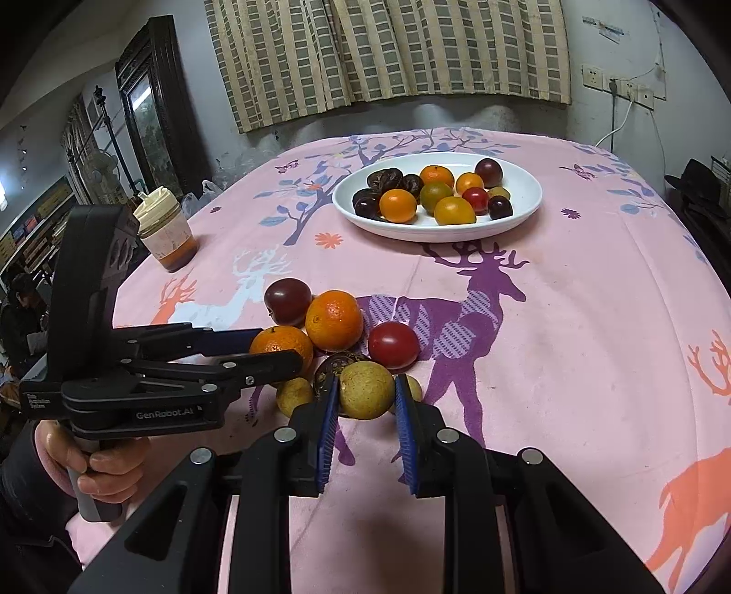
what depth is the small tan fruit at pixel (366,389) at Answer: approximately 10.9 cm
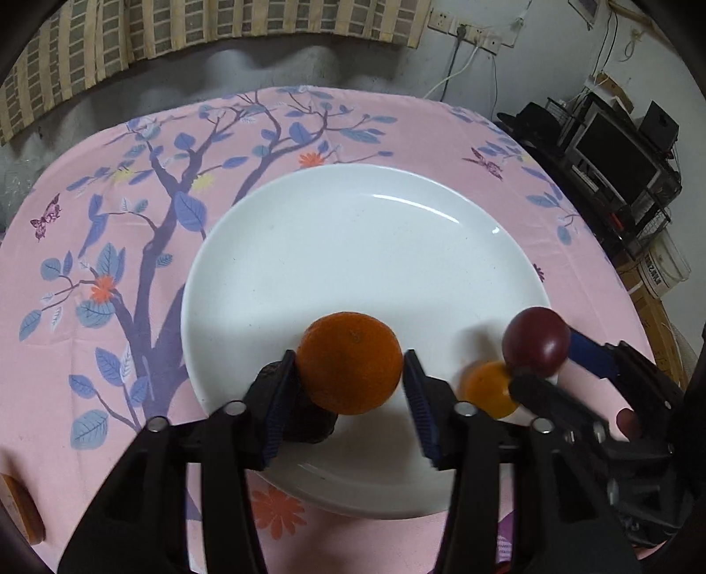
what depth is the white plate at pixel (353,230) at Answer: approximately 21.1 cm
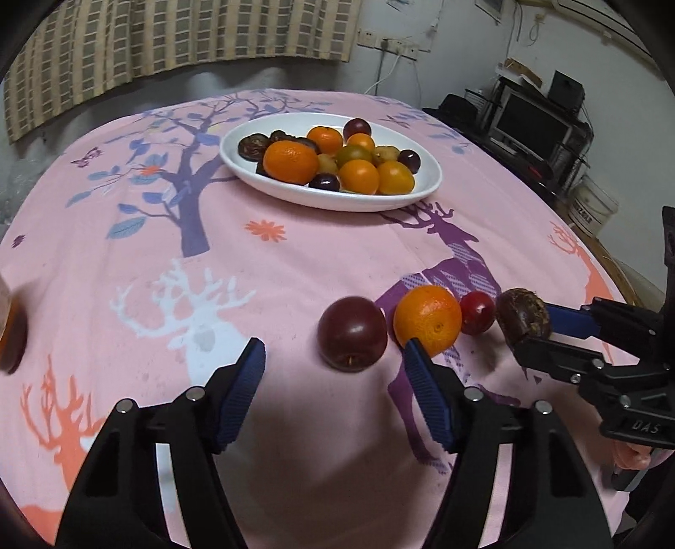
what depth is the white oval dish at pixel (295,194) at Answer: approximately 19.2 cm
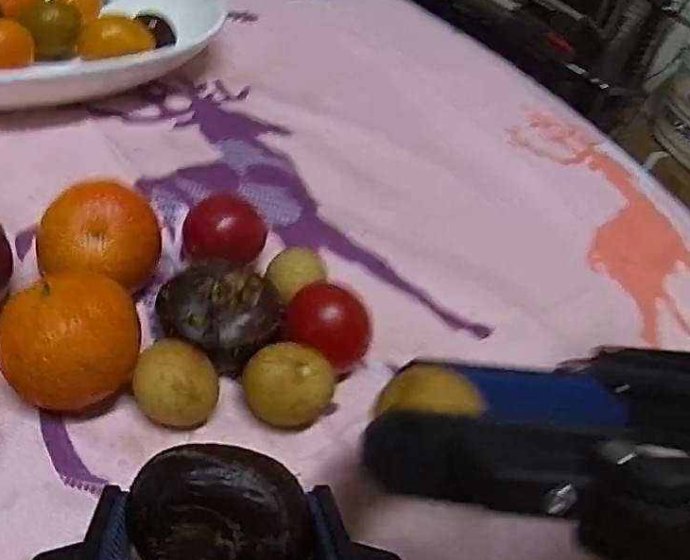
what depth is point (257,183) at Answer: approximately 26.3 cm
